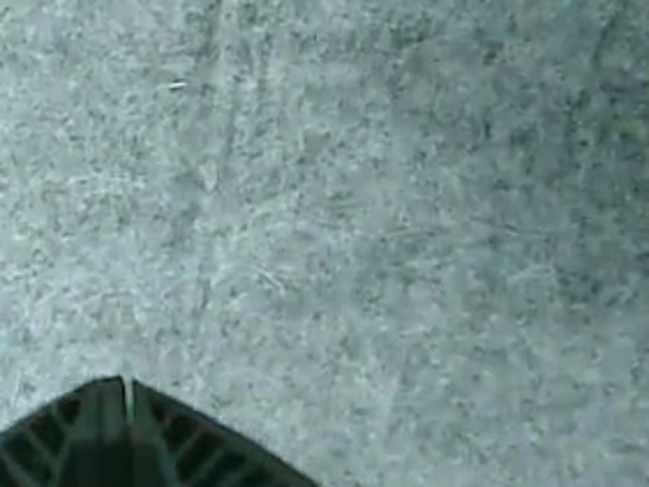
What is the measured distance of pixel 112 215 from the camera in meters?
0.235

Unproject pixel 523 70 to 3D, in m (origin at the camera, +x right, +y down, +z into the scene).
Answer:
(0.042, -0.037, 0.227)

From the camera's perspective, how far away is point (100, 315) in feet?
0.775

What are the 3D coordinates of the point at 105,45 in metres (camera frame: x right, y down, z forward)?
(-0.050, -0.045, 0.232)

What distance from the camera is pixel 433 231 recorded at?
231mm

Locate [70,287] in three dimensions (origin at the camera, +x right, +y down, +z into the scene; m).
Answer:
(-0.059, 0.010, 0.236)

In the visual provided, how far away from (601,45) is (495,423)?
0.273ft

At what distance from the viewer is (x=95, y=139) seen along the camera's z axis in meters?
0.234

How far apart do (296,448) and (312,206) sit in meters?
0.054

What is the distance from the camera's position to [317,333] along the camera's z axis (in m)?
0.233

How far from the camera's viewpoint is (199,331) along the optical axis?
23.5 cm

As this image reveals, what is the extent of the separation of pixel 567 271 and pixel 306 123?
6.4 cm

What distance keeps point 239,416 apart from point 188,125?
2.63 inches

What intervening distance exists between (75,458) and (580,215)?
142mm

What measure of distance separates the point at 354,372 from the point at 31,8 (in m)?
0.111

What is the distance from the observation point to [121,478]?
0.121 meters

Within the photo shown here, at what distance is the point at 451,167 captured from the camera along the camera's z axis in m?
0.230

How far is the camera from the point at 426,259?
231mm
